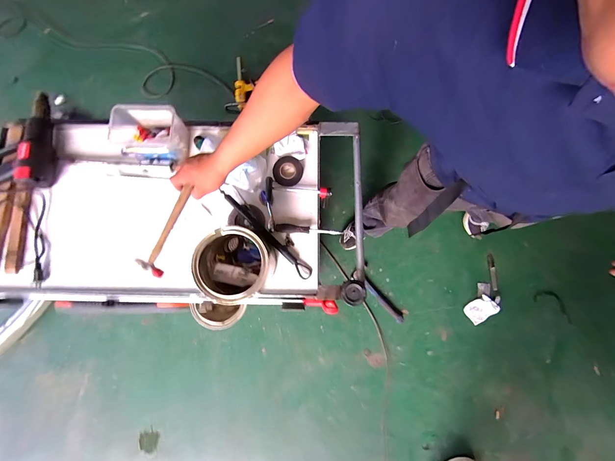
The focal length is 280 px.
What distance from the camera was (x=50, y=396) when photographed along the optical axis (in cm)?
127.9

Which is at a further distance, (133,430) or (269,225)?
(133,430)

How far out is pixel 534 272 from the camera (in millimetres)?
1405

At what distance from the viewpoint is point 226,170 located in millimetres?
578

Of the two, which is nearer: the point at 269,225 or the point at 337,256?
the point at 269,225

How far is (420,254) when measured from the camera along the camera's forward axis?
1411 mm

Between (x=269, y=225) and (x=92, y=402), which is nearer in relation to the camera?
(x=269, y=225)

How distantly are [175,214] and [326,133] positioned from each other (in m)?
0.449

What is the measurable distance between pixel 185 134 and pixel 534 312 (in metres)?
1.735

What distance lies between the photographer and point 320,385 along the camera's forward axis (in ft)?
4.395

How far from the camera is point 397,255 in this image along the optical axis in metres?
1.405

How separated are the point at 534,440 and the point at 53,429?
2203 millimetres

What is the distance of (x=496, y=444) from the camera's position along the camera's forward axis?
1272 mm

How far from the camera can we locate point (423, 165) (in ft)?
2.152

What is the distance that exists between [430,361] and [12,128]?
5.768ft

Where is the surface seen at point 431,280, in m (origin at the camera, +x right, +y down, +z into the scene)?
(0.620, 0.251, 1.400)

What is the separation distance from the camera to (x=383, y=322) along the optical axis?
1.356 metres

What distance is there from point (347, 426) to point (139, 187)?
1320 millimetres

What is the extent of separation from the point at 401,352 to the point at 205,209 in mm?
1145

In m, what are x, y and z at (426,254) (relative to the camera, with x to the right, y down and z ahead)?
(0.600, 0.119, 1.411)

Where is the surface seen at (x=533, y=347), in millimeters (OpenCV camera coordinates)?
(1117, 577, 1386)
